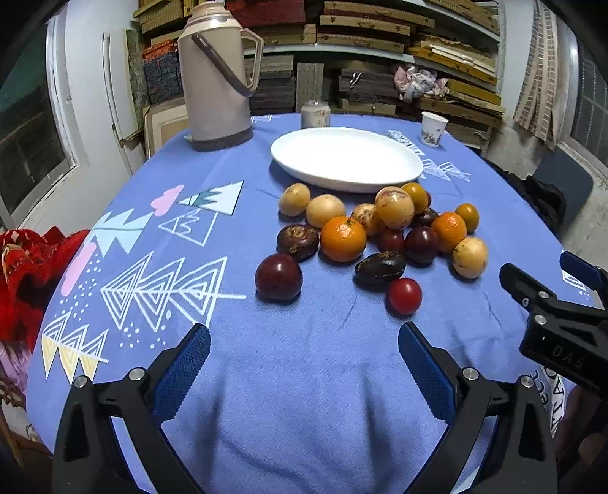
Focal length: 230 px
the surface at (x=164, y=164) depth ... 0.429 m
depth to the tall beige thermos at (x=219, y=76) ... 0.347 m
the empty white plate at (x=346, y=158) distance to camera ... 0.394 m
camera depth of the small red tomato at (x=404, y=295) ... 0.177 m
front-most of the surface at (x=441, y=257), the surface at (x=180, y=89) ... the surface at (x=441, y=257)
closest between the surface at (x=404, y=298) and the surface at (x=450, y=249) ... the surface at (x=404, y=298)
